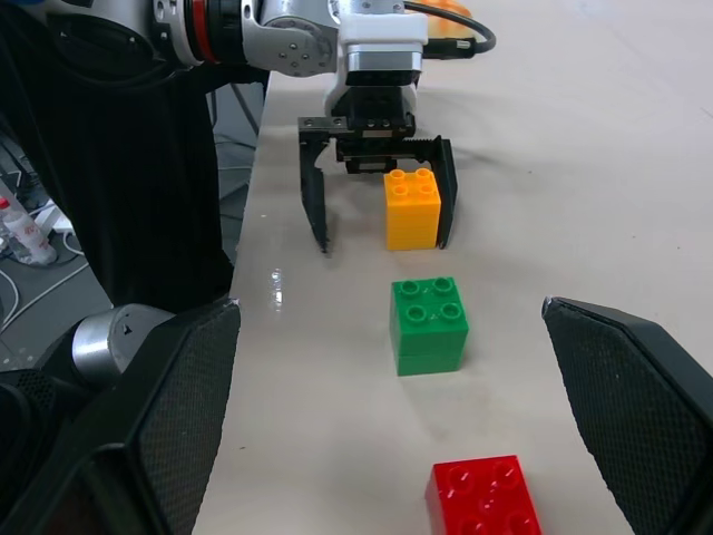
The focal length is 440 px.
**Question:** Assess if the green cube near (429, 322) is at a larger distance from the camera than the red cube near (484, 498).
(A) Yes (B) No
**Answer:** (A)

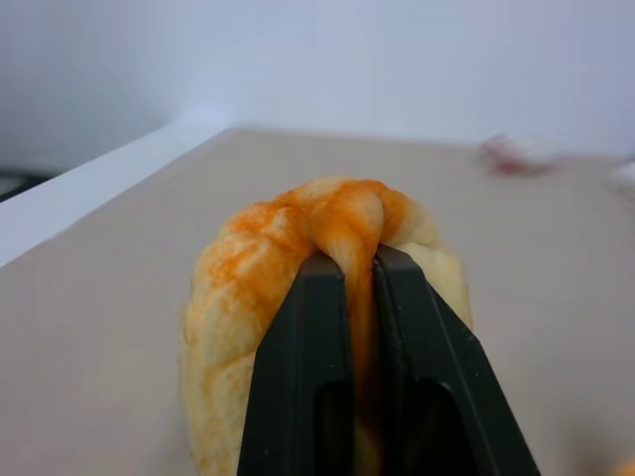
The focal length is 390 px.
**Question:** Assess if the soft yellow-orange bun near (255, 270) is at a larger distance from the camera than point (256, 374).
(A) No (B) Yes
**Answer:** (B)

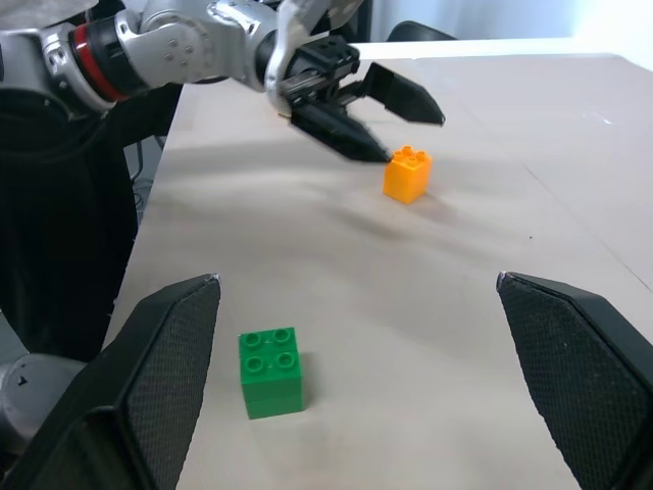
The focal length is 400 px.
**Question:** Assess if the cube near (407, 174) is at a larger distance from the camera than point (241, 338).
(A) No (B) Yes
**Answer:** (B)

